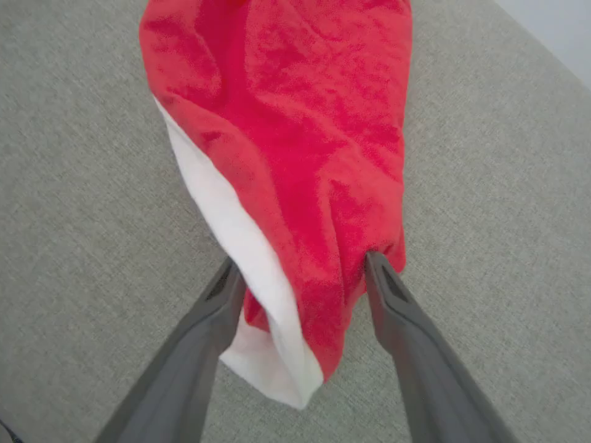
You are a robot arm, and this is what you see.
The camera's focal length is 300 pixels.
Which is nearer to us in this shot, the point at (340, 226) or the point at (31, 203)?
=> Between the point at (340, 226) and the point at (31, 203), the lens is nearest to the point at (340, 226).
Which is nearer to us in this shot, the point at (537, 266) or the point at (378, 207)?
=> Between the point at (537, 266) and the point at (378, 207), the lens is nearest to the point at (378, 207).
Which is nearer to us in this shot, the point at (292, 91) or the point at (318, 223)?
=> Between the point at (292, 91) and the point at (318, 223), the lens is nearest to the point at (318, 223).
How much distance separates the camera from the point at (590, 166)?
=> The range from the camera to the point at (590, 166) is 8.7 inches.
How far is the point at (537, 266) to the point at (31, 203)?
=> The straight-line distance between the point at (537, 266) and the point at (31, 203) is 11.2 inches.
